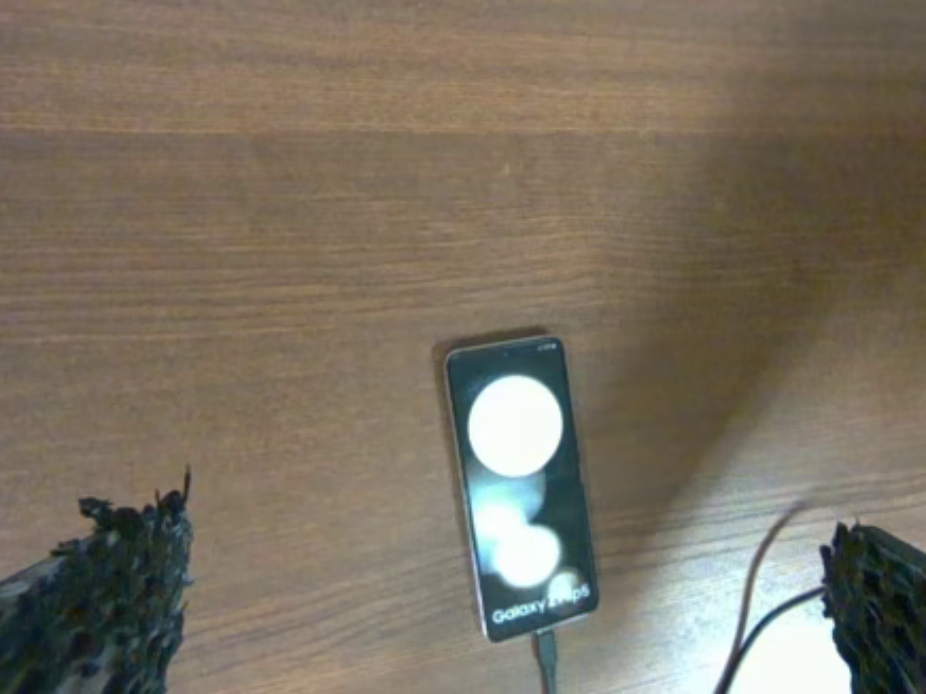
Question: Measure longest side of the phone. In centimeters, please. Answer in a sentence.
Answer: At its longest, the phone measures roughly 16.5 centimetres.

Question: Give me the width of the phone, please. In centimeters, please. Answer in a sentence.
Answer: Width-wise, the phone comes in at 7.0 centimetres.

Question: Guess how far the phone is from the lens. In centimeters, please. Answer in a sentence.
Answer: As far as I can tell, the phone is 39.2 centimetres from the camera.

